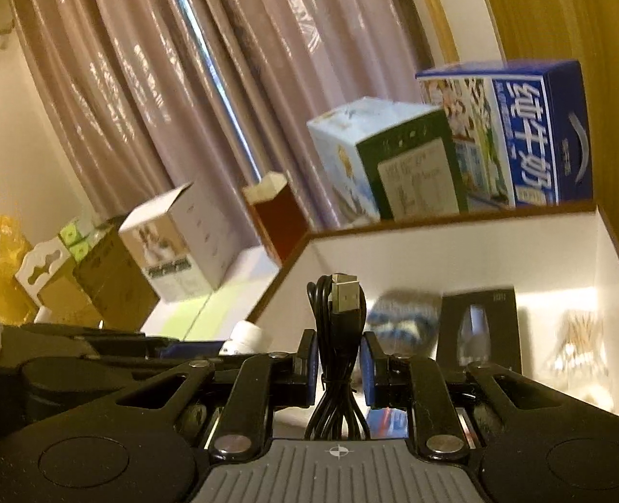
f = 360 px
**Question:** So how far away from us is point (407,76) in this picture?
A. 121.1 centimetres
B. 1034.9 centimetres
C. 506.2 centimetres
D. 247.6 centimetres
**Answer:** A. 121.1 centimetres

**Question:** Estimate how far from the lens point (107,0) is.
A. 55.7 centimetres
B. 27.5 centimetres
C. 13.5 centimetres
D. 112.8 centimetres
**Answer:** D. 112.8 centimetres

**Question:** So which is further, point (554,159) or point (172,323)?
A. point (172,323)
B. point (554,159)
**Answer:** A. point (172,323)

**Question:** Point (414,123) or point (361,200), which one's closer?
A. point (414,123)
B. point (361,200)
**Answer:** A. point (414,123)

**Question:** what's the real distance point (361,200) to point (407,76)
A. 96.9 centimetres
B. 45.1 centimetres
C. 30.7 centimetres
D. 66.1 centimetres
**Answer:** A. 96.9 centimetres

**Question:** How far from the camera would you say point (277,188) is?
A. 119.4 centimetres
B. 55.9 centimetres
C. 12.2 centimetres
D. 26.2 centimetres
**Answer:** B. 55.9 centimetres

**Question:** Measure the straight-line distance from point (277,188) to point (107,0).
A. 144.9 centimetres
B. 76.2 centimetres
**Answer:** A. 144.9 centimetres

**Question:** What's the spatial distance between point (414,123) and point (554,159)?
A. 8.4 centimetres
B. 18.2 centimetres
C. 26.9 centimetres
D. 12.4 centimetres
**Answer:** B. 18.2 centimetres

